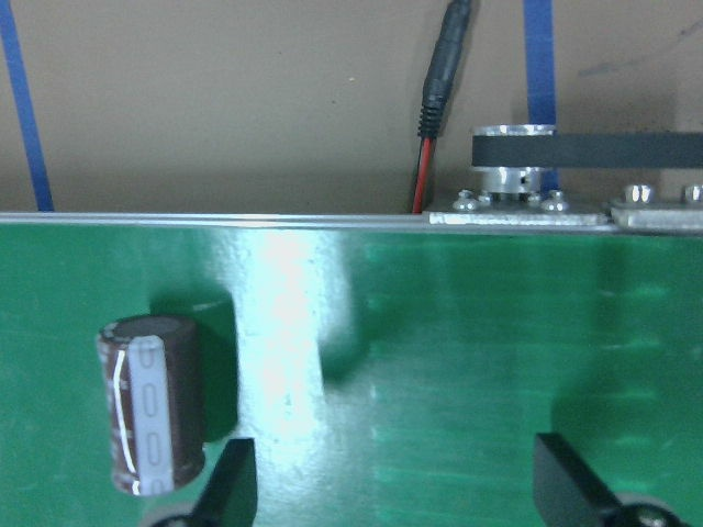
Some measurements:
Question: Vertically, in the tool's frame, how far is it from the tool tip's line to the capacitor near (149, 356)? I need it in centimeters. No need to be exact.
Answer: up by 3 centimetres

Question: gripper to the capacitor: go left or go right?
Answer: left

